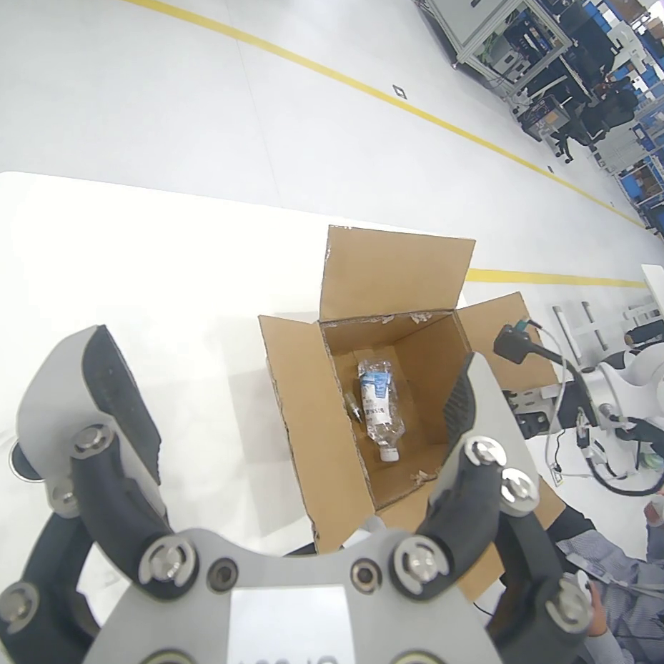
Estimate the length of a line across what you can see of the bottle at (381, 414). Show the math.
Physical span ≈ 17.4 cm
Endpoints: (370, 360), (392, 461)
Span in the image = √((392 - 370)² + (461 - 360)²) = 103 px
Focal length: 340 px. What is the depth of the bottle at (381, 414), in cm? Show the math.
Depth = focal length · physical span / span in the image = 340 · 17.4 / 103 = 57.4 cm
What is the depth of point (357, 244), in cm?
42.2
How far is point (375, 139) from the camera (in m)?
2.297
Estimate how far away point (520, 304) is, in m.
0.595
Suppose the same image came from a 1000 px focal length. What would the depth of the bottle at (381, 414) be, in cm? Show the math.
Depth = focal length · physical span / span in the image = 1000 · 17.4 / 103 = 168.9 cm
